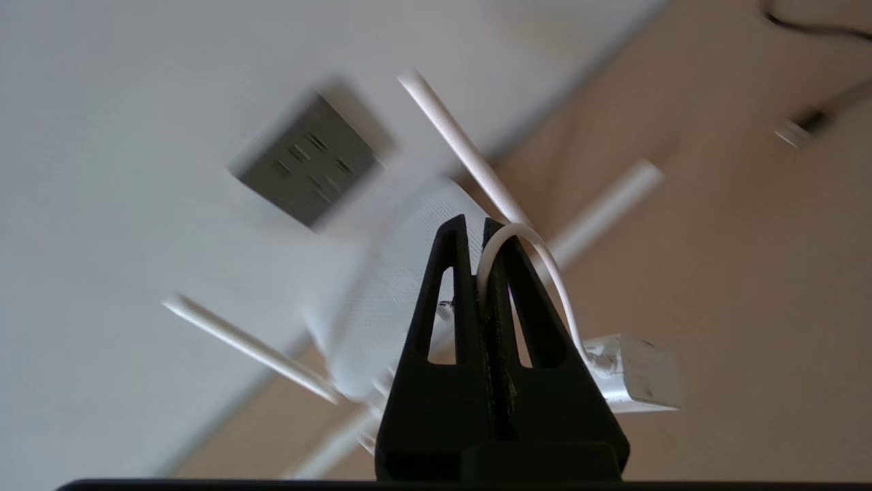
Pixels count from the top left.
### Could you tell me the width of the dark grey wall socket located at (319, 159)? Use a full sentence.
The dark grey wall socket located at (319, 159) has a width of 86 millimeters.

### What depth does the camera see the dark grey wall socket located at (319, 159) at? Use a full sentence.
The dark grey wall socket located at (319, 159) is at a depth of 350 millimeters.

